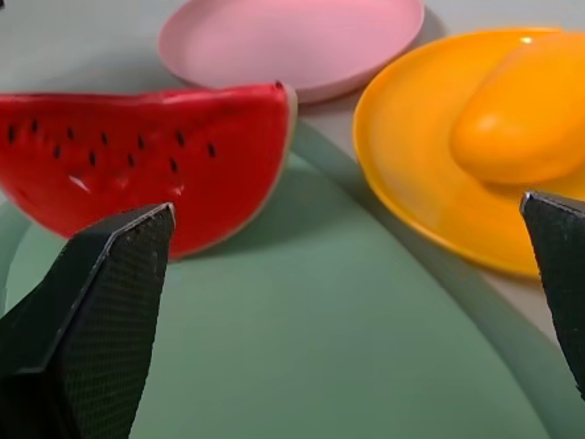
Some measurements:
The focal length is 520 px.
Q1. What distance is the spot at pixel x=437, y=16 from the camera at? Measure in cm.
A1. approximately 38.7 cm

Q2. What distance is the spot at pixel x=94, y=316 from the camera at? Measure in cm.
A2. approximately 6.7 cm

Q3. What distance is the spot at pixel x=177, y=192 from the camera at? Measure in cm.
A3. approximately 21.7 cm

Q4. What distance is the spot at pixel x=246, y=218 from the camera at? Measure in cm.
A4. approximately 22.2 cm

